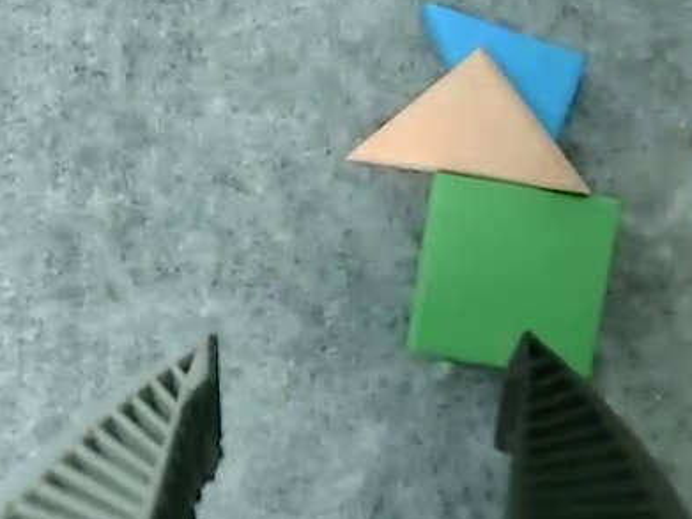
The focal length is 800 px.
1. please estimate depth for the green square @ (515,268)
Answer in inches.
5.5in
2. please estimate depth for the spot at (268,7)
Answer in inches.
6.2in
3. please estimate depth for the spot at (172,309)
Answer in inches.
6.0in
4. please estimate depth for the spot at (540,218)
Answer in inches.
5.5in
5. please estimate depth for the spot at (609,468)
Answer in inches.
3.8in
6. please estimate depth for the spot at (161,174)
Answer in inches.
6.1in
